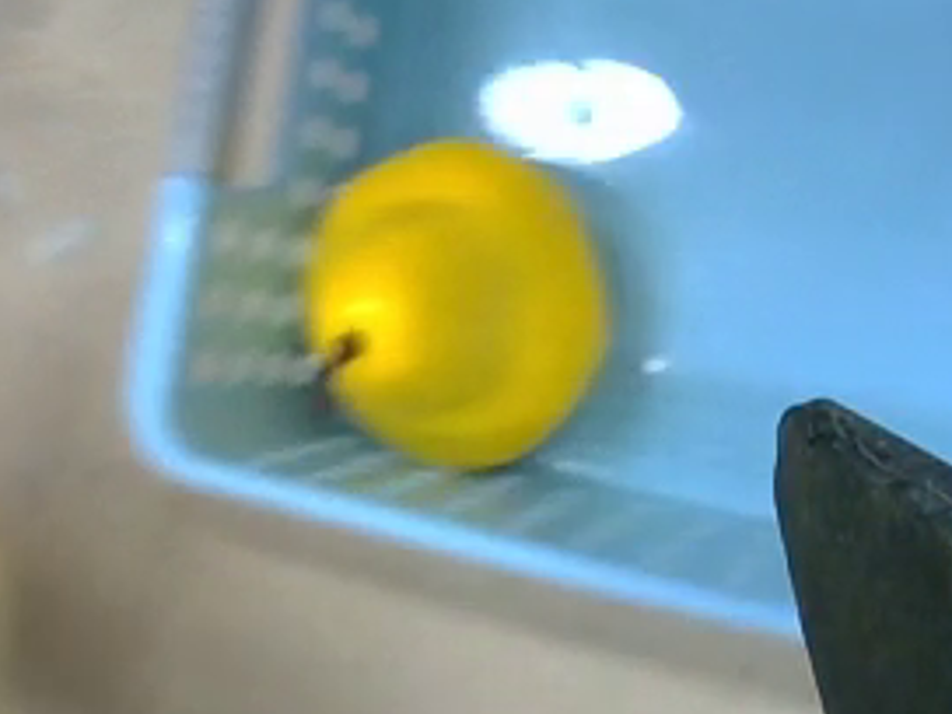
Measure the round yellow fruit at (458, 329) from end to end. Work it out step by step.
Physical size ≈ 7.4 cm
Endpoints: (458, 141), (458, 467)
Size in the image = 467 - 141 = 326 px
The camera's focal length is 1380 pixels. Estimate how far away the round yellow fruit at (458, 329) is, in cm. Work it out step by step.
Depth = focal length · physical size / size in the image = 1380 · 7.4 / 326 = 31.3 cm
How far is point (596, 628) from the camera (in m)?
0.344
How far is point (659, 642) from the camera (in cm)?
33.8
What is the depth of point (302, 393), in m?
0.334
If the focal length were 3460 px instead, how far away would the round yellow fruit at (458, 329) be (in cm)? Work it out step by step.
Depth = focal length · physical size / size in the image = 3460 · 7.4 / 326 = 78.5 cm
